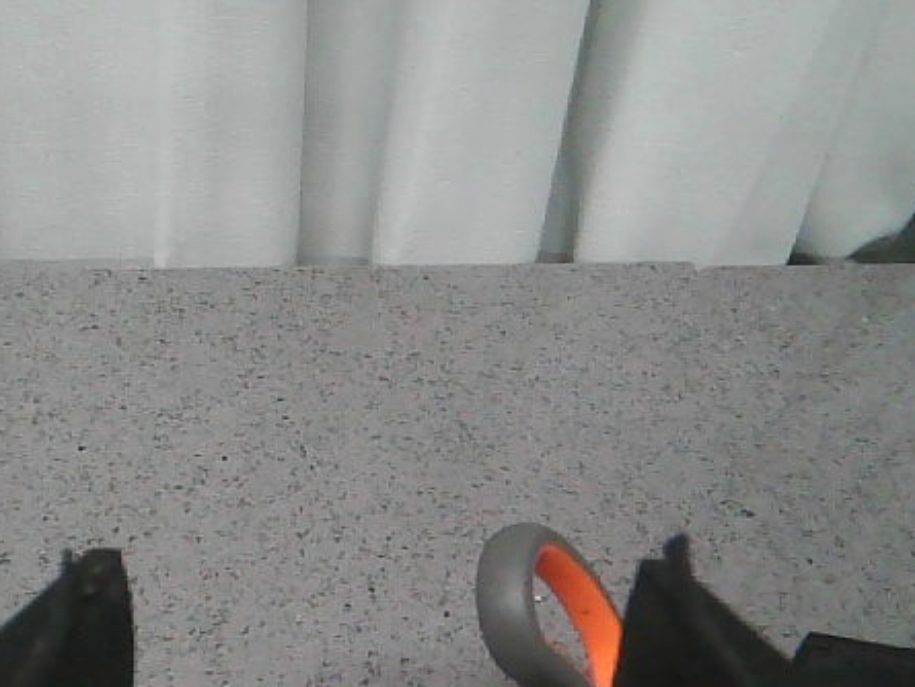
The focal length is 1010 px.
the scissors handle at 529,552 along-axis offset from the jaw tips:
7.4 cm
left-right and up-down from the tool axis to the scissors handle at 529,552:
right by 3.0 cm, then down by 3.8 cm
